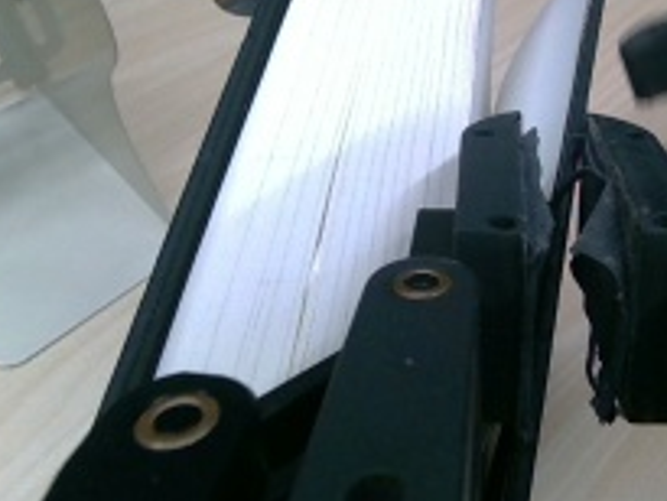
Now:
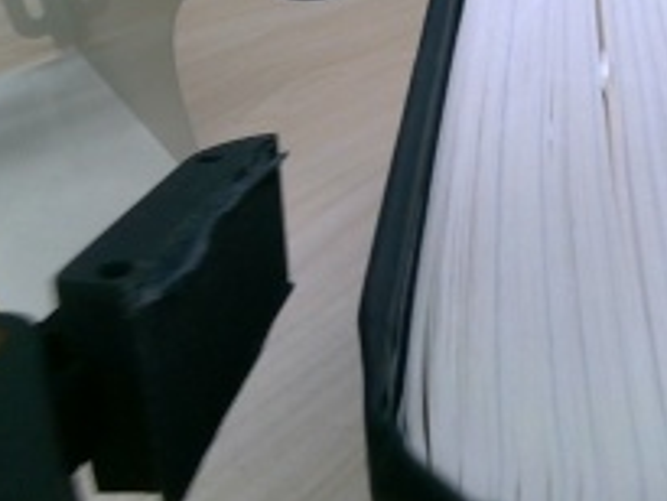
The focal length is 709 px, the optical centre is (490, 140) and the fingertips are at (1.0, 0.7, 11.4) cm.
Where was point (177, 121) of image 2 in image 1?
[129, 157]
